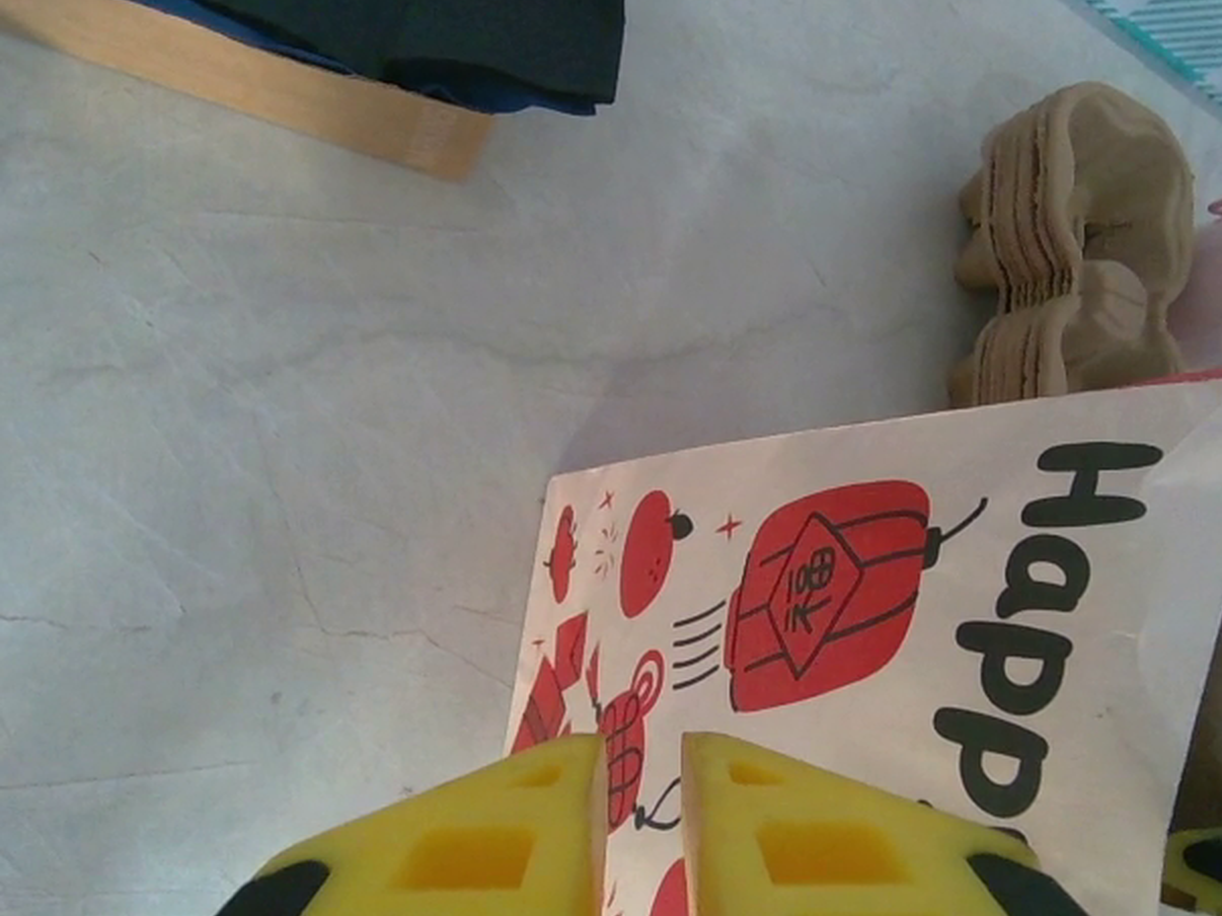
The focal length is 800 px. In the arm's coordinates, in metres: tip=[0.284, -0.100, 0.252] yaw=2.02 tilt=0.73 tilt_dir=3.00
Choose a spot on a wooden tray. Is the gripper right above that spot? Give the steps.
Wooden tray: pixel (264, 75)
Spot straight below the gripper: (361, 643)
Gap right in the picture ≈ -0.046 m
Gap up in the picture ≈ 0.193 m
Picture right, in the arm's axes = (cos(yaw), sin(yaw)) = (cos(2.02), sin(2.02)) = (-0.434, 0.901)
Picture up, in the arm's axes = (-sin(yaw), cos(yaw)) = (-0.901, -0.434)
Move = gap right × picture right + gap up × picture up = -0.046 × (-0.434, 0.901) + 0.193 × (-0.901, -0.434) = (-0.154, -0.125) m
Goal = tip + move = (0.284, -0.100) + (-0.154, -0.125) = (0.130, -0.225) m
Distance to move = √((-0.154)² + (-0.125)²) = 0.198 m
Lined up (within 0.02 m)? 0.198 ≥ 0.02, so no
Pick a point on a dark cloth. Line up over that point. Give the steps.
Dark cloth: pixel (446, 25)
Spot straight below the gripper: (361, 643)
Gap right in the picture ≈ 0.009 m
Gap up in the picture ≈ 0.211 m
Picture right, in the arm's axes = (cos(yaw), sin(yaw)) = (cos(2.02), sin(2.02)) = (-0.434, 0.901)
Picture up, in the arm's axes = (-sin(yaw), cos(yaw)) = (-0.901, -0.434)
Move = gap right × picture right + gap up × picture up = 0.009 × (-0.434, 0.901) + 0.211 × (-0.901, -0.434) = (-0.194, -0.083) m
Goal = tip + move = (0.284, -0.100) + (-0.194, -0.083) = (0.090, -0.183) m
Distance to move = √((-0.194)² + (-0.083)²) = 0.211 m
Lined up before moving (within 0.02 m)? 0.211 ≥ 0.02, so no
